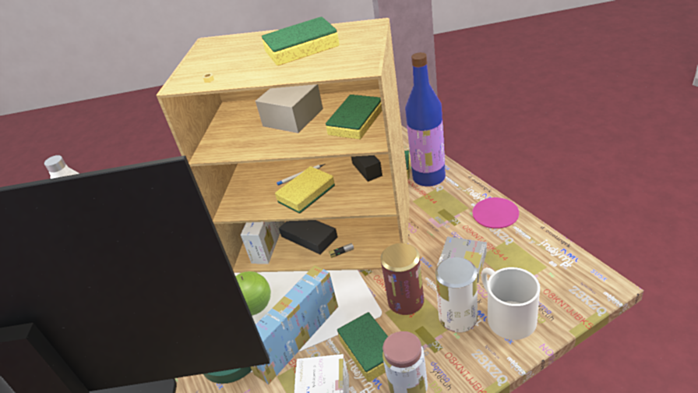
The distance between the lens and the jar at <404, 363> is 80cm.
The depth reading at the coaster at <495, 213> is 116cm.
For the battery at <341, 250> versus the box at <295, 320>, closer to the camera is the box.
